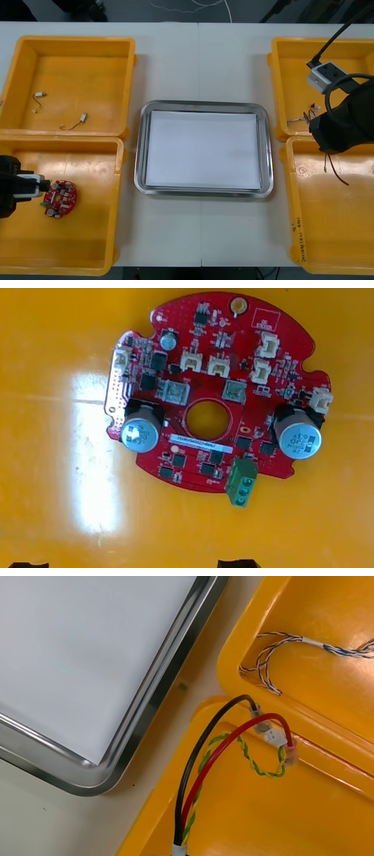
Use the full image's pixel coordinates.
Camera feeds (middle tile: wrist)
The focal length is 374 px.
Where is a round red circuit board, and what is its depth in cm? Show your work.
Location: (202, 378)
Endpoints: (112, 359), (320, 426)
Size in pixels = sqrt((320 - 112)**2 + (426 - 359)**2) = 219 px
Actual size ~ 8.8 cm
Depth = focal length * actual size / size in pixels = 374 * 8.8 / 219 = 15.0 cm
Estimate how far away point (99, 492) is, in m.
0.18
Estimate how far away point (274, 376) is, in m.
0.15
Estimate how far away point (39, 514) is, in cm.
19.2
